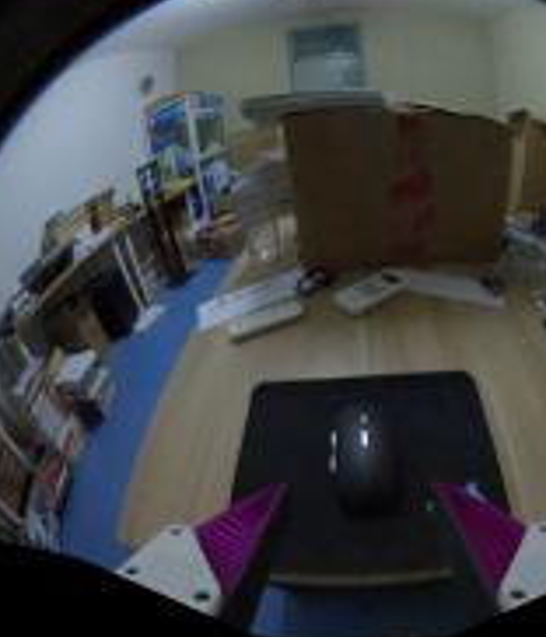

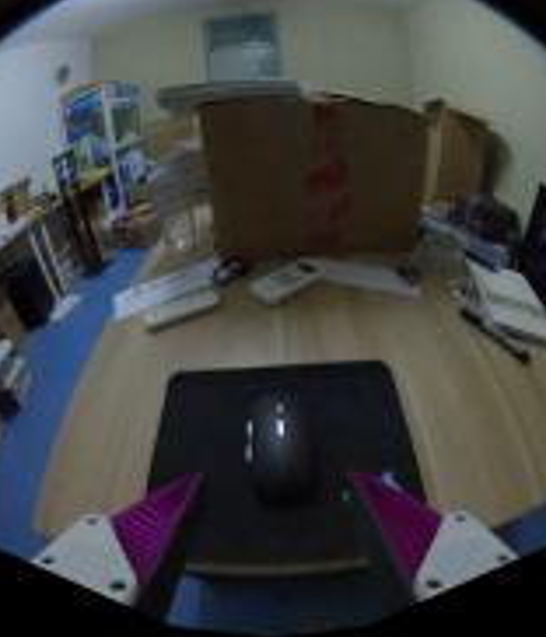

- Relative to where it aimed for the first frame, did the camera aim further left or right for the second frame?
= right
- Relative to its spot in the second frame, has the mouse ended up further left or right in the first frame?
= right
